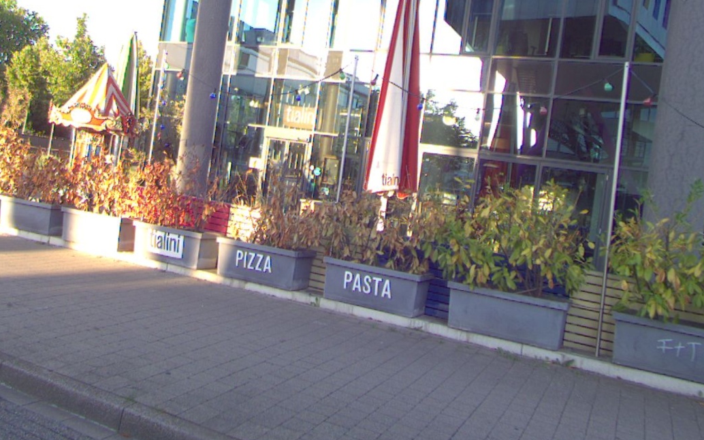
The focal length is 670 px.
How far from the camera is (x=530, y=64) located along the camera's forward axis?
14.8 metres

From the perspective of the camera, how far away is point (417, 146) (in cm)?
1084

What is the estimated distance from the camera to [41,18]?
72103mm

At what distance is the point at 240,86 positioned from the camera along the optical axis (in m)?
19.7

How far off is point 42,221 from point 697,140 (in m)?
7.90

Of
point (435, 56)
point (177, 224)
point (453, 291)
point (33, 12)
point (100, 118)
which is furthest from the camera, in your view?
point (33, 12)

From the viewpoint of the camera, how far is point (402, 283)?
22.0 ft

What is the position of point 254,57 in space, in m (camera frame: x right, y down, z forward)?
(-2.56, -4.12, 17.28)

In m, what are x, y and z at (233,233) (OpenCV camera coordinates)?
(-1.43, 0.15, 7.98)

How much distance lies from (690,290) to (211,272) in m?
4.73

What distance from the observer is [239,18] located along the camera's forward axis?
690 inches

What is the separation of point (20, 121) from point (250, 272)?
6.47 m

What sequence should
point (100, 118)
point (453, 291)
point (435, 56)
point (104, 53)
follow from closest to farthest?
point (453, 291)
point (100, 118)
point (435, 56)
point (104, 53)

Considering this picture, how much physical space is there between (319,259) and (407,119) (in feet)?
12.9

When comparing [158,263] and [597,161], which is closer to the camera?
[158,263]

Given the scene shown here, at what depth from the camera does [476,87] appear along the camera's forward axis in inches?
597

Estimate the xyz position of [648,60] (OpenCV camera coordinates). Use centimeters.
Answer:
(584, -308, 1413)

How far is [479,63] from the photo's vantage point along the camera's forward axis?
596 inches

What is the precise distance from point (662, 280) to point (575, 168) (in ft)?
29.5

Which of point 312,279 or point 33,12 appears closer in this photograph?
point 312,279

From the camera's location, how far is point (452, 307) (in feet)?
23.1

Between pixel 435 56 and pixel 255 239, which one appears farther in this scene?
pixel 435 56

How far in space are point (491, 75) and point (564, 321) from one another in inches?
386
